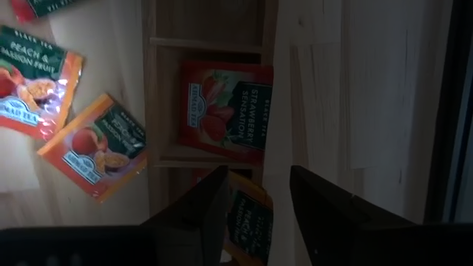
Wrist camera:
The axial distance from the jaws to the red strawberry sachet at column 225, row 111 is sixty-five millimetres.
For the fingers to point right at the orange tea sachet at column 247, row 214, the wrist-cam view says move down.
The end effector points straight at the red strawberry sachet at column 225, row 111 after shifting twenty-one millimetres to the left and twelve millimetres up.
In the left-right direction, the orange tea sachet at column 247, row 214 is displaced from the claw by six millimetres to the left.
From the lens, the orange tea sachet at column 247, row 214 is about one hundred sixty-four millimetres away.
